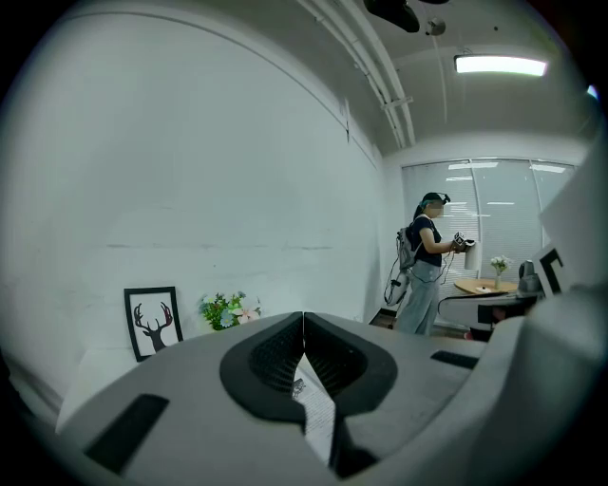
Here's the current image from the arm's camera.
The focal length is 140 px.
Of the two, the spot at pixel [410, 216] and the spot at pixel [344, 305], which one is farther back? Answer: spot at pixel [410, 216]
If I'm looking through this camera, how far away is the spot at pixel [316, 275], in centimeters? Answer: 81
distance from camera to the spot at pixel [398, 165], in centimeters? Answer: 193
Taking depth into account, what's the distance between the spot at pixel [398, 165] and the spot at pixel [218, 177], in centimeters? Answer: 260
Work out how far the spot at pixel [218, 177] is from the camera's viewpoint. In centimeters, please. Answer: 42
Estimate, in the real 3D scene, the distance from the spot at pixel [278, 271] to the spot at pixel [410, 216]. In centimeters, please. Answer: 220
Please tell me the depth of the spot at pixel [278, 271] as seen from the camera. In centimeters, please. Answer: 62
